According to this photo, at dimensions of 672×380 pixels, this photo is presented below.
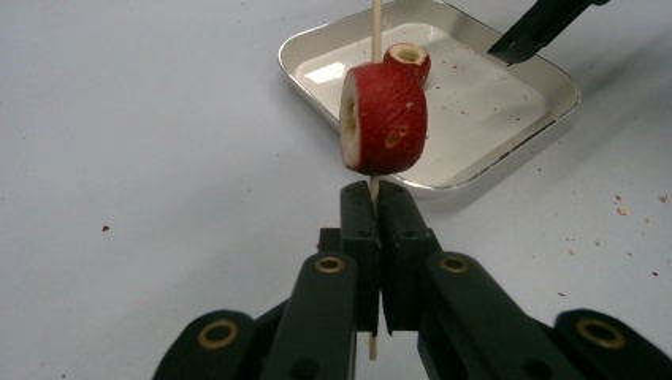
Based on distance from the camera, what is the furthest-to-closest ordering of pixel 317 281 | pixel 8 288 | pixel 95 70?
pixel 95 70, pixel 8 288, pixel 317 281

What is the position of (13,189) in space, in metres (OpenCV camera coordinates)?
(-0.162, -0.001, 0.172)

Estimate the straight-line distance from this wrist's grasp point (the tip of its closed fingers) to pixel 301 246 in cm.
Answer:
5.6

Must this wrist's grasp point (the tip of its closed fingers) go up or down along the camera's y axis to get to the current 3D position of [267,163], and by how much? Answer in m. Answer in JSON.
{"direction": "up", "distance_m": 0.022}

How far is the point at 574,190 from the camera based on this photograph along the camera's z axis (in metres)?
0.19

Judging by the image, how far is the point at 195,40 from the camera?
0.25 meters

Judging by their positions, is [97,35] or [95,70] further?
[97,35]

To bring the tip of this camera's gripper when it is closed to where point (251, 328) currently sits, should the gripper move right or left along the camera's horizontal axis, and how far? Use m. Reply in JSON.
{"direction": "left", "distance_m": 0.024}

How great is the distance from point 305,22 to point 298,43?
2.20 inches

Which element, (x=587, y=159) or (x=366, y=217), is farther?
(x=587, y=159)

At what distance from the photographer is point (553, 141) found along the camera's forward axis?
20.8cm

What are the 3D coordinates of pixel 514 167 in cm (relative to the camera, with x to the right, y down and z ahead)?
(10.1, -1.3, 19.4)

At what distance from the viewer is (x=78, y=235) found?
0.521ft

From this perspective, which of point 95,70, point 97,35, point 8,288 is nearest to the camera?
point 8,288

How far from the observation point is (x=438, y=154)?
0.635 feet

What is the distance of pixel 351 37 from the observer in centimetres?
25.1

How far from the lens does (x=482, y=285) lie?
0.199ft

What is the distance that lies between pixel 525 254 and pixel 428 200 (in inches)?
2.03

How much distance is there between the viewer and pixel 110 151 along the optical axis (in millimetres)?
188

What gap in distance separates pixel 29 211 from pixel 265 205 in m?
0.11

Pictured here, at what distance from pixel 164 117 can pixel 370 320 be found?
18.5 cm

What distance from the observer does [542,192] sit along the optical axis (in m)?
0.18

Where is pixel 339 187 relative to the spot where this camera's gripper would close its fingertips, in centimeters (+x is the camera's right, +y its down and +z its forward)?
(-0.8, -0.9, 6.7)

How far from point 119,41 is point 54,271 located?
0.18 meters

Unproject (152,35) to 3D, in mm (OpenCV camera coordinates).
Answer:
(-137, -115, 254)

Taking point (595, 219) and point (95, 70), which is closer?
point (595, 219)

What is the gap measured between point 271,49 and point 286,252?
6.34 inches
